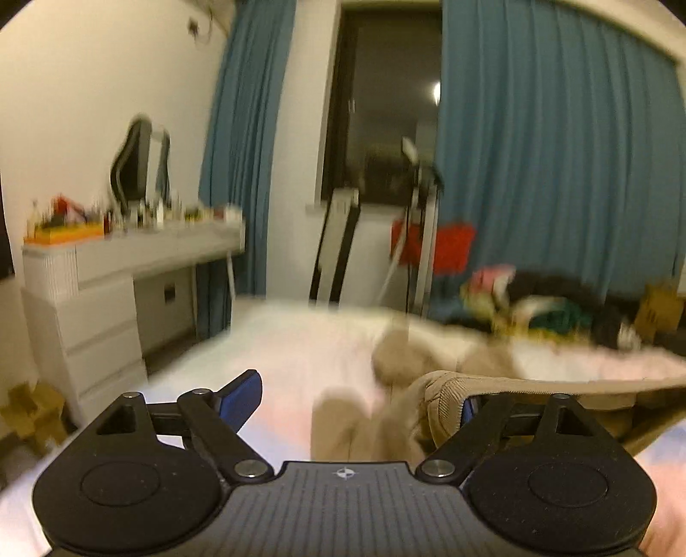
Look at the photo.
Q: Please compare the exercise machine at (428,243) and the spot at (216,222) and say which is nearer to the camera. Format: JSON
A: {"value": "exercise machine at (428,243)"}
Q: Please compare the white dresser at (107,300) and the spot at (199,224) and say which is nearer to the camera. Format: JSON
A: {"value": "white dresser at (107,300)"}
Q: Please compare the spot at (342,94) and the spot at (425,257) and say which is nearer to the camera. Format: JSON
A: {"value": "spot at (425,257)"}
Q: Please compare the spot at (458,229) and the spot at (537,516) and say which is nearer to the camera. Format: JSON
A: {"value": "spot at (537,516)"}
